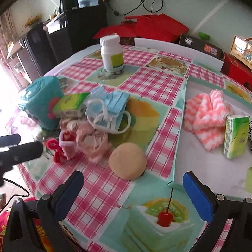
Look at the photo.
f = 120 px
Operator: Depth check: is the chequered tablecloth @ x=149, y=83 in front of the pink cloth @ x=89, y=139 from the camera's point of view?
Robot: nope
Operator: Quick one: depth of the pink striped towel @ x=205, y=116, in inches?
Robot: Its depth is about 5.7 inches.
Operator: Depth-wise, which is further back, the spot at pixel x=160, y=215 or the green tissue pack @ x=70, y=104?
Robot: The green tissue pack @ x=70, y=104 is further away.
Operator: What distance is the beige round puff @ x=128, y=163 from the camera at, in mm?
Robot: It's roughly 143 millimetres from the lens.
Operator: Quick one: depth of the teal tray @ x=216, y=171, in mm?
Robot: Somewhere near 127 millimetres.
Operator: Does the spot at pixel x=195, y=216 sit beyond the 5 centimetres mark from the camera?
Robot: yep
